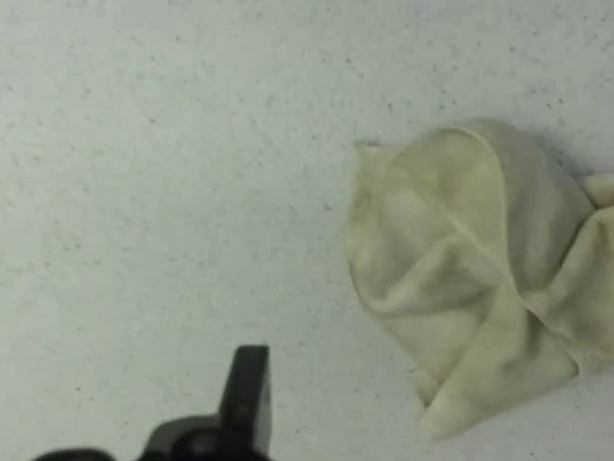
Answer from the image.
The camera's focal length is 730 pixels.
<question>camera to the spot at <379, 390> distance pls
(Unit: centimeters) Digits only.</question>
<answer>41.9</answer>
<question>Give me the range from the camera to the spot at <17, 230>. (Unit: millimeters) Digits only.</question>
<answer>396</answer>
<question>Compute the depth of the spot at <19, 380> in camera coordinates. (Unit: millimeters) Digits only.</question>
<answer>430</answer>
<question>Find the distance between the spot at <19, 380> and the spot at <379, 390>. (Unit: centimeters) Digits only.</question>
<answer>21.4</answer>
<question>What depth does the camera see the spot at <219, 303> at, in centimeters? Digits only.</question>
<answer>40.5</answer>
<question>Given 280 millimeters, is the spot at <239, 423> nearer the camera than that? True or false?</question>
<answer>True</answer>
